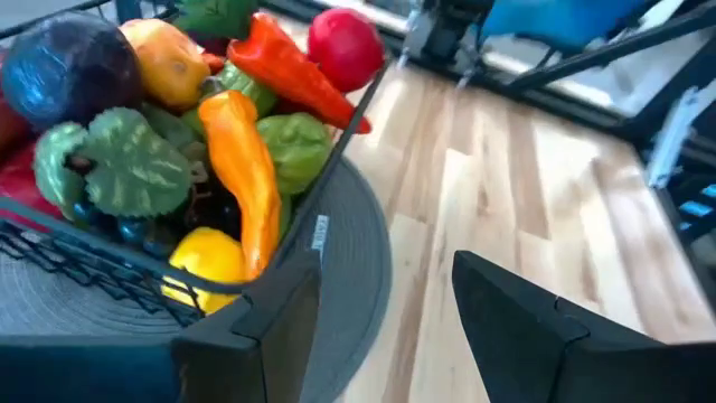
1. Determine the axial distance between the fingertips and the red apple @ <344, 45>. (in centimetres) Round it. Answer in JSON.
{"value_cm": 21}
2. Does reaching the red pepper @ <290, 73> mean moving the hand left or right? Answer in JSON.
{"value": "left"}
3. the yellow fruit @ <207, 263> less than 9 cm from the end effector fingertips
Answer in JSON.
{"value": false}
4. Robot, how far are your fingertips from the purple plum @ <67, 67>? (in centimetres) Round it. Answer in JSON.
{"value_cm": 17}
